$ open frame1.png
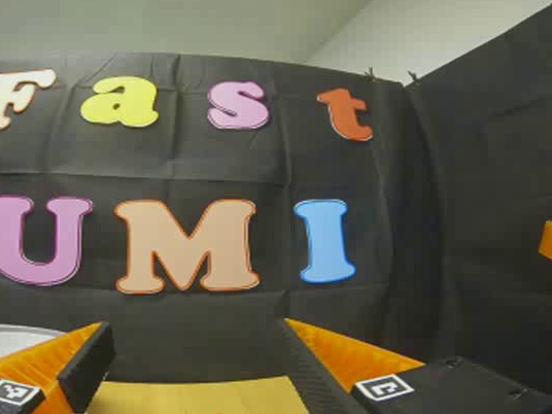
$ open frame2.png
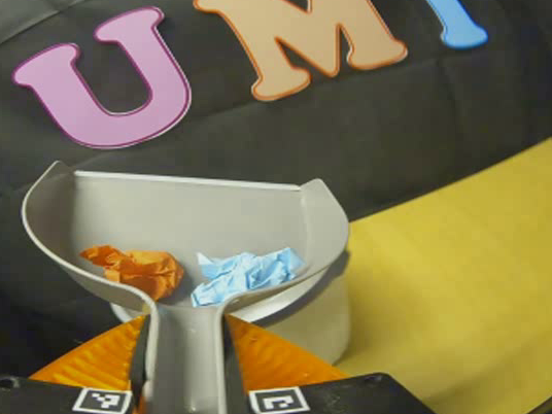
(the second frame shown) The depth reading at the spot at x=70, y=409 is 5.2cm.
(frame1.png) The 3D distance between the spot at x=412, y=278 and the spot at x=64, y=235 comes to 72.9cm.
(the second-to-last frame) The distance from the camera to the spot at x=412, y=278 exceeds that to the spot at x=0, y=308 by 32.0cm.
